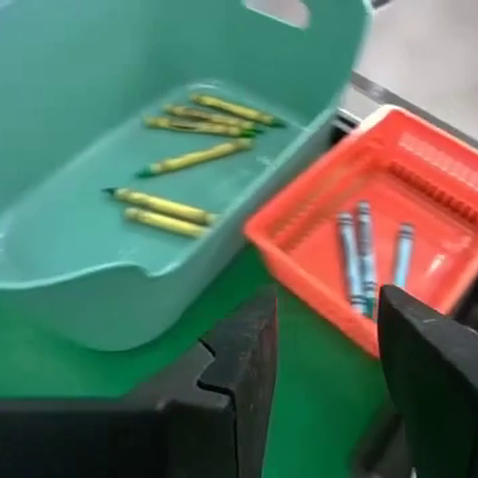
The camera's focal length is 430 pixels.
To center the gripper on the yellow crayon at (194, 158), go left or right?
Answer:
Left
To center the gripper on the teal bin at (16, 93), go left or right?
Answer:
Left
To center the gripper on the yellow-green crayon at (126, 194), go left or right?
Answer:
Left
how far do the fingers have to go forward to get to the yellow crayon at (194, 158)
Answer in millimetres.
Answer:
241 millimetres
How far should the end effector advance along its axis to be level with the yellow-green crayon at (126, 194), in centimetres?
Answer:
20 centimetres
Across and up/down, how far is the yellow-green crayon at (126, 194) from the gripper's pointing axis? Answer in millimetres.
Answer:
Left by 133 millimetres, down by 26 millimetres
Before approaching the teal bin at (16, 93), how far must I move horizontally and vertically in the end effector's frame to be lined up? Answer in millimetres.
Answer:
Left by 191 millimetres, up by 44 millimetres
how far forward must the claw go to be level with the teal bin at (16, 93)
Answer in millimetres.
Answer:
194 millimetres
